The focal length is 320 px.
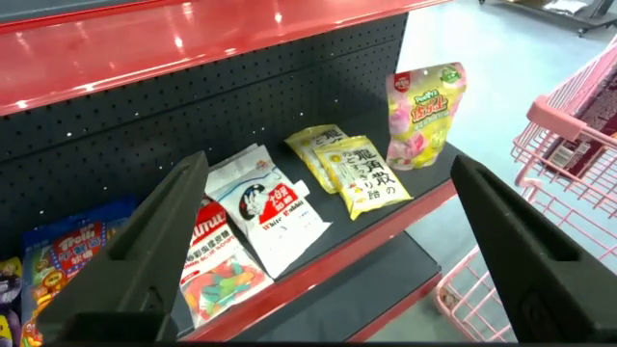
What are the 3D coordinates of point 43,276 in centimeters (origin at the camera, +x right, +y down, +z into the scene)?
(-39.1, 13.6, 46.5)

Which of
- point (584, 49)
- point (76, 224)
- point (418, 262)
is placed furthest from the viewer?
point (584, 49)

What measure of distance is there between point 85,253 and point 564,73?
2.785 m

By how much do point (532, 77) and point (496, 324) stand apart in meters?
1.865

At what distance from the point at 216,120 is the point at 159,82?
122 millimetres

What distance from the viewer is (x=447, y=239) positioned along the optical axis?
41.12 inches

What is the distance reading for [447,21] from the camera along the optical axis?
2638mm

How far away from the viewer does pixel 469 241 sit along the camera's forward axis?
104.5 centimetres

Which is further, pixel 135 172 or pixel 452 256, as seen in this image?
pixel 452 256

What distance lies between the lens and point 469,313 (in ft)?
2.918

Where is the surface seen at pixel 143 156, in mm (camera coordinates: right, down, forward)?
(-293, -48, 558)

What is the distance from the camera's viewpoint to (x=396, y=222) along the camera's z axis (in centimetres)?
59.5

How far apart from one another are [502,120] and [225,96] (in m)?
1.686

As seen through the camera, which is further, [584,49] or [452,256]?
[584,49]

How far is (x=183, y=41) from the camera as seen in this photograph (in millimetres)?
191

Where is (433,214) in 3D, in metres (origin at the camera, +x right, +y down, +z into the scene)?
(0.440, 0.109, 1.105)

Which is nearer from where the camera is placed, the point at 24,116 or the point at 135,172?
the point at 24,116

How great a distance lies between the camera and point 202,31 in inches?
7.61

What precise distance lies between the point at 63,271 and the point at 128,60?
44.0cm

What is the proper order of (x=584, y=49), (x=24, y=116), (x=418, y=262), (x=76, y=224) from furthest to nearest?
(x=584, y=49), (x=418, y=262), (x=76, y=224), (x=24, y=116)

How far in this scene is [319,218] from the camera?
1.817ft

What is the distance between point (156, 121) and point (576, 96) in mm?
716

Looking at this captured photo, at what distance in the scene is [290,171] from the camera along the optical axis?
652 mm
